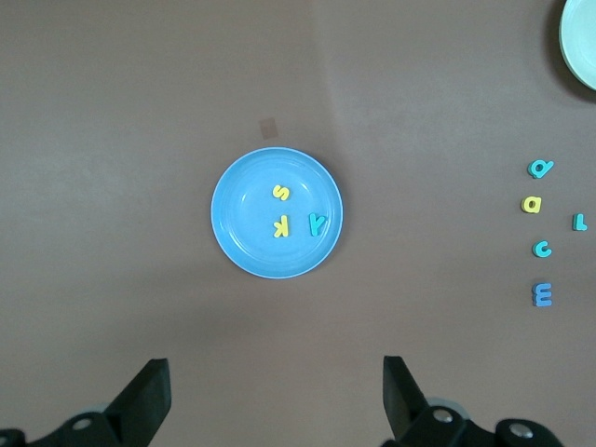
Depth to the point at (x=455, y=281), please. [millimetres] About 568 mm.
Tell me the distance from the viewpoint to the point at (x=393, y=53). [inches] About 21 in.
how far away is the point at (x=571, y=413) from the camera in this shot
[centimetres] About 58 cm.
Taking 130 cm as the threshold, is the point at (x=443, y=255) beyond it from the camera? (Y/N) N.
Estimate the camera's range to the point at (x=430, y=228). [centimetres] About 56 cm.
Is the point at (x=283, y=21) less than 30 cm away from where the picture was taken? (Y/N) N.
